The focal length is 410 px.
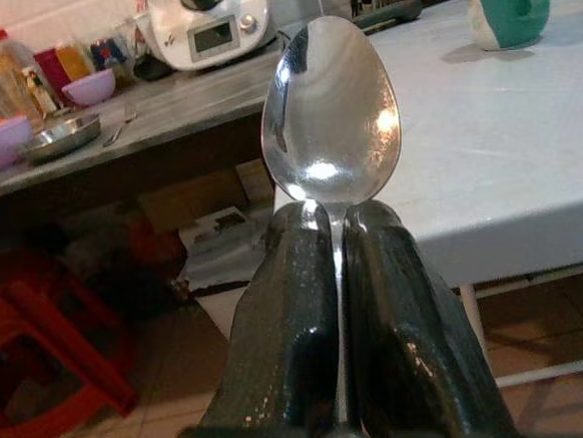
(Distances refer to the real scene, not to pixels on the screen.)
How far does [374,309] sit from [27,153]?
0.746m

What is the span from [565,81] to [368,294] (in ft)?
1.145

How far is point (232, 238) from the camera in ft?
3.755

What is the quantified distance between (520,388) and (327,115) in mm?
961

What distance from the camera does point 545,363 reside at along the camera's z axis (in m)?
0.868

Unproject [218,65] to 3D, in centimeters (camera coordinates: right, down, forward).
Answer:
(-17.2, -36.2, 95.3)

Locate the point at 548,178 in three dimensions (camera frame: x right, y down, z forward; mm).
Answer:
(141, -22, 219)

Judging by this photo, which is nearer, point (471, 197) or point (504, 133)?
point (471, 197)

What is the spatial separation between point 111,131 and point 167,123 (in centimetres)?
14.5

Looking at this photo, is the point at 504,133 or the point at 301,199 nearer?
the point at 301,199

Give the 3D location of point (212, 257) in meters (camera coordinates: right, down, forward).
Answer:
(-0.212, 0.102, 1.103)

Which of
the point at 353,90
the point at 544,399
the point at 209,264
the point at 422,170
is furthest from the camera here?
the point at 209,264

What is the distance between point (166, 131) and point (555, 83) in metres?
0.486

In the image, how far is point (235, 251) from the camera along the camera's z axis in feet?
3.564

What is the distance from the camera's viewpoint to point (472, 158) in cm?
25.8

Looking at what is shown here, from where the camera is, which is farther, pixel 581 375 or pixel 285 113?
pixel 581 375

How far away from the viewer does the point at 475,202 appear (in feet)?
0.718

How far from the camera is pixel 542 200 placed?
0.204 m

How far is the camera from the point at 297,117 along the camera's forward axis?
4.57 inches

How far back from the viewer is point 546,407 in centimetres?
82.3

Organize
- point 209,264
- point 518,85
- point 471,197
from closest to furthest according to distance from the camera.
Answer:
1. point 471,197
2. point 518,85
3. point 209,264

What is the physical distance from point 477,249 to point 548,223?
36 mm

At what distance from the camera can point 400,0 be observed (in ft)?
2.549
